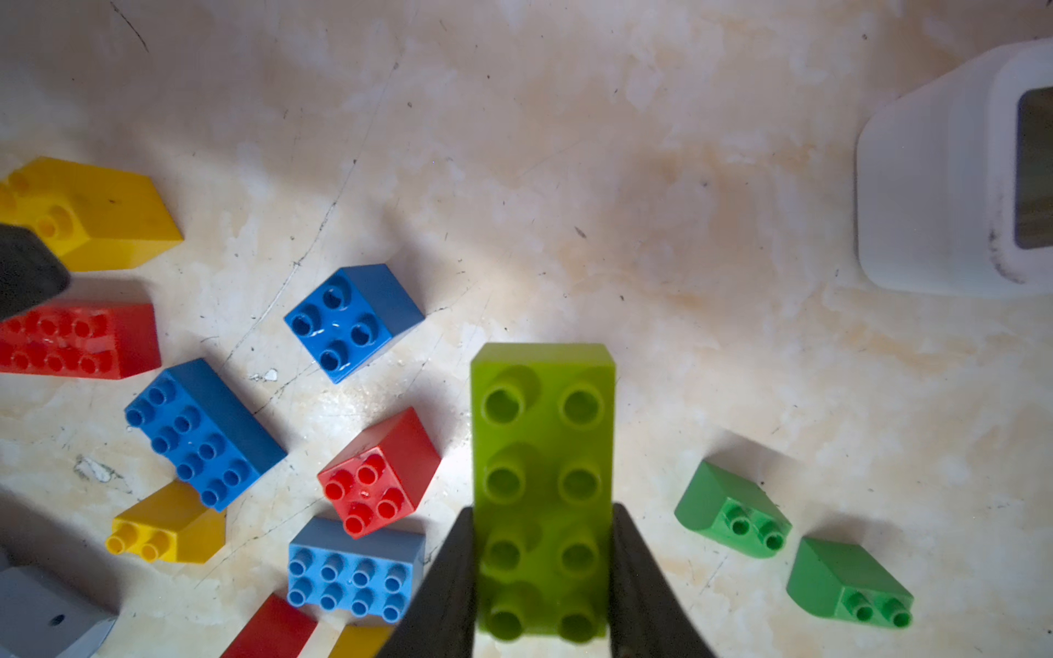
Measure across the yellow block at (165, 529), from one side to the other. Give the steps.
Physical span ≈ 3.7 cm
Opposite edges: (165, 561), (167, 484)
Span in the image = √((167 − 165)² + (561 − 484)²) = 77 px
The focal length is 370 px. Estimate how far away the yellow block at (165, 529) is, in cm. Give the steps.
Distance = focal length × physical span ÷ span in the image = 370 × 3.7 ÷ 77 = 17.8 cm
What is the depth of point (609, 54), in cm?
15.8
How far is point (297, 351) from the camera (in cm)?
18.6
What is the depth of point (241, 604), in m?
0.214
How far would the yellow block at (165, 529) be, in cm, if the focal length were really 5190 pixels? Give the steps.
Distance = focal length × physical span ÷ span in the image = 5190 × 3.7 ÷ 77 = 249.4 cm
